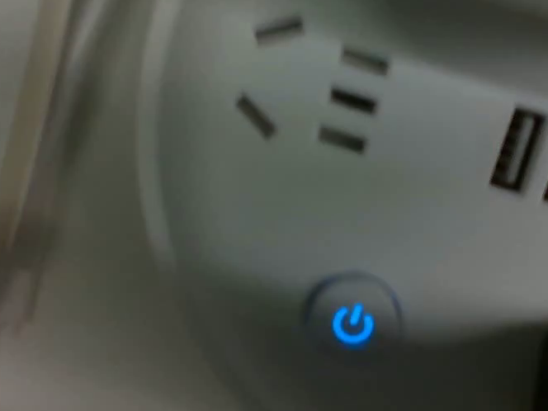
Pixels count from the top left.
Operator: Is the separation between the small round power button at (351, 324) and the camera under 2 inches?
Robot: nope
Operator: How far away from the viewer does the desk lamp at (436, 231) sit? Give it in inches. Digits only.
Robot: 4.6
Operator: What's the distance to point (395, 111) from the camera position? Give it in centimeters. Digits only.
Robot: 11.6
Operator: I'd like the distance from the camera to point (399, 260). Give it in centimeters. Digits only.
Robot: 12.0
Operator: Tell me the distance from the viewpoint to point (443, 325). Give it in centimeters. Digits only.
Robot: 12.1
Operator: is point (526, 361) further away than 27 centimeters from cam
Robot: nope
